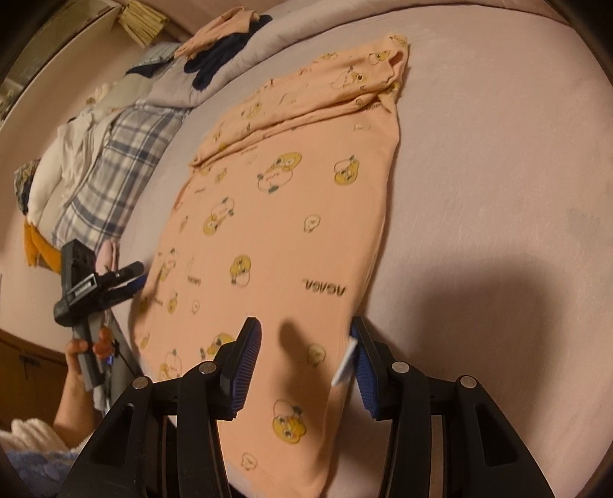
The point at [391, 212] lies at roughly 0.114 m from the camera.
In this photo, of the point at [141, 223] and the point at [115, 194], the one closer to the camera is the point at [141, 223].
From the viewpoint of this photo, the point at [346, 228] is 0.122 m away.
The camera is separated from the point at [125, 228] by 0.595 m.
